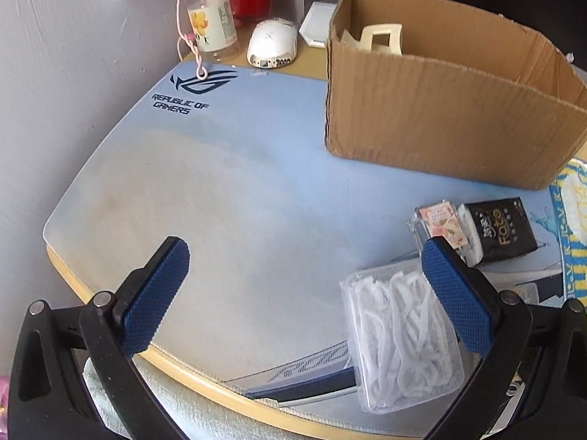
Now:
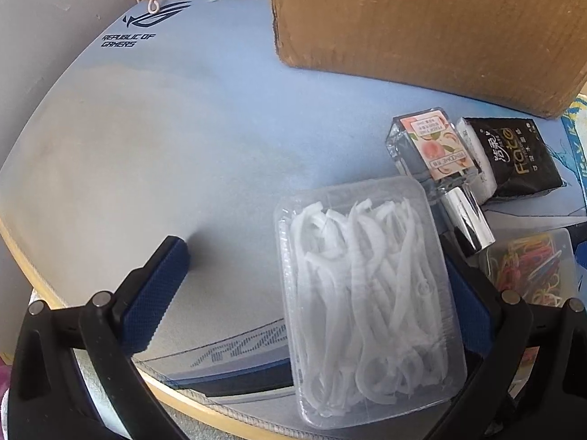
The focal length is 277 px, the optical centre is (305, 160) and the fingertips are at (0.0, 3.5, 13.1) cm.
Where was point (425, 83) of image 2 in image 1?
[438, 172]
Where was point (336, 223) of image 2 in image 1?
[382, 288]
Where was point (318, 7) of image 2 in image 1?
[363, 121]
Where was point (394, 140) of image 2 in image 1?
[413, 222]
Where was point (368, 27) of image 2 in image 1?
[400, 137]
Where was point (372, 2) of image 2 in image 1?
[404, 121]
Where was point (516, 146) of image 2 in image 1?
[502, 223]
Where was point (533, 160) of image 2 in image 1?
[514, 232]
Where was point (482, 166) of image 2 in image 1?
[474, 242]
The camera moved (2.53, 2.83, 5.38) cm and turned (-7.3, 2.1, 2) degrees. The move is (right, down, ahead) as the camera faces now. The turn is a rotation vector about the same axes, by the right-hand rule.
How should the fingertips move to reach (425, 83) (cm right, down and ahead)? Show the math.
Same point in image 1: (438, 172)
Lens distortion: too large to triangulate
Depth ≈ 15.8 cm
Right of the camera ≈ 7.6 cm
Down from the camera ≈ -4.8 cm
From the fingertips = (right, down, depth) - fingertips = (7.6, -4.8, 15.8) - (0.0, 3.5, 13.1) = (7.6, -8.3, 2.7) cm
Would closing now pinch that exact spot? no
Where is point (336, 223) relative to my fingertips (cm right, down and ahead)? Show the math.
Same point in image 1: (382, 288)
Lens distortion: too large to triangulate
Depth ≈ 9.2 cm
Right of the camera = (x - centre x) · depth / focal length = (336 - 305) · 9.2 / 277 = 1.0 cm
Down from the camera = (y - centre y) · depth / focal length = (223 - 160) · 9.2 / 277 = 2.1 cm
From the fingertips = (right, down, depth) - fingertips = (1.0, 2.1, 9.2) - (0.0, 3.5, 13.1) = (1.0, -1.4, -3.9) cm
Would closing now pinch that exact spot? no
